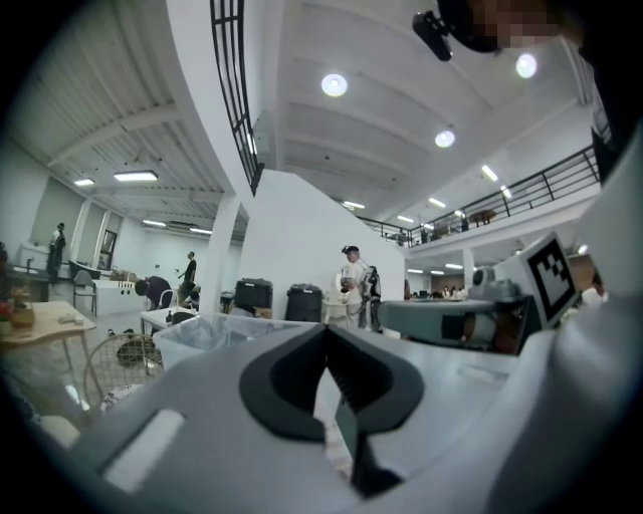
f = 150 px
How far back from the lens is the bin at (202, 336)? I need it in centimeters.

53.2

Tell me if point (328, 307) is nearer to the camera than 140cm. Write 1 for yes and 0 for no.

0

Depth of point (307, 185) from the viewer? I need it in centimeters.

358.7

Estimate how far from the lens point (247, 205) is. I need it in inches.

111.4

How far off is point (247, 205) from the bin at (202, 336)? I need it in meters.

2.829

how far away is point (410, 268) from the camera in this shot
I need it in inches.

300.8

